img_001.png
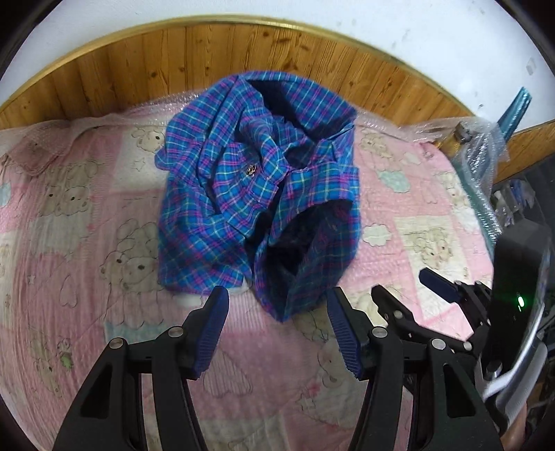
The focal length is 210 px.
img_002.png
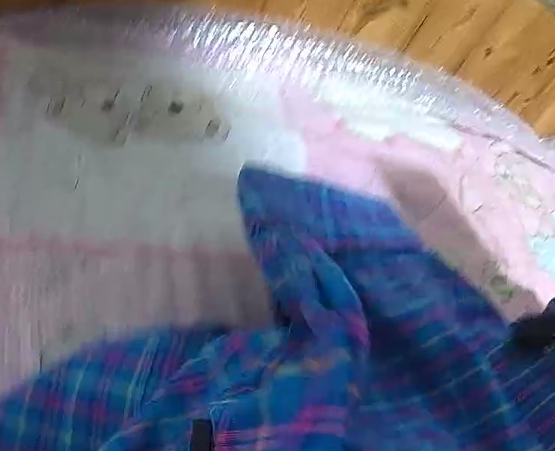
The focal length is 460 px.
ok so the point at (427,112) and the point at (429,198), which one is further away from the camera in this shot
point at (427,112)
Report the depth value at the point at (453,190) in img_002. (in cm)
43.9
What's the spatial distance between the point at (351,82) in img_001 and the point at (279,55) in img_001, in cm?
18.2
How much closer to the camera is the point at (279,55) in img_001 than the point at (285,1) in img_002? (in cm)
10.7
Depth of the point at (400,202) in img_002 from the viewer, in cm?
39.8
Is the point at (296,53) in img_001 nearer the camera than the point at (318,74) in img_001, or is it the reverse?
point at (296,53) in img_001
